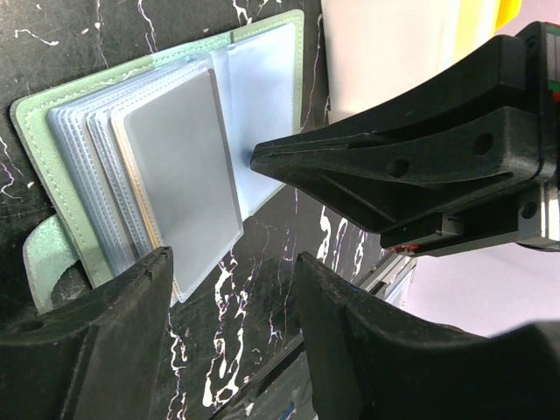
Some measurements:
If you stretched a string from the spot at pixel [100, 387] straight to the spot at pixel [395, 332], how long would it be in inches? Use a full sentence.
The distance separating the spot at pixel [100, 387] and the spot at pixel [395, 332] is roughly 2.3 in.

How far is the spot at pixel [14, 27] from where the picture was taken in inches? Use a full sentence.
The distance between the lens and the spot at pixel [14, 27] is 4.1 in.

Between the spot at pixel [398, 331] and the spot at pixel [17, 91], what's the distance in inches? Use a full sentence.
The straight-line distance between the spot at pixel [398, 331] and the spot at pixel [17, 91] is 4.9 in.

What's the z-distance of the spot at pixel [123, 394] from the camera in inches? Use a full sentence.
In this image, the depth of the spot at pixel [123, 394] is roughly 3.3 in.

